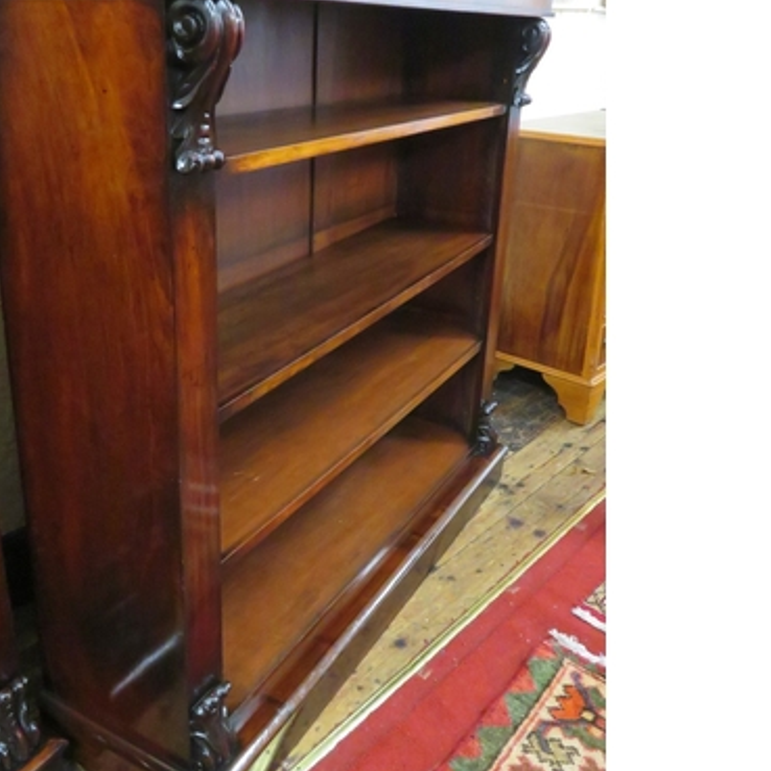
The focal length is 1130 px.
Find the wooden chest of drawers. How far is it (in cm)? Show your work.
Position in the image: (556, 260)
Edge pixels: (561, 118), (565, 410)
Apparent size = sqrt((565 - 561)**2 + (410 - 118)**2) = 292 px
Actual size ~ 65.7 cm
Distance = focal length * actual size / apparent size = 1130 * 65.7 / 292 = 254.2 cm
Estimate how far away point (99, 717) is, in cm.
155.4
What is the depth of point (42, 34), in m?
1.23
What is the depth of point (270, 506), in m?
1.55
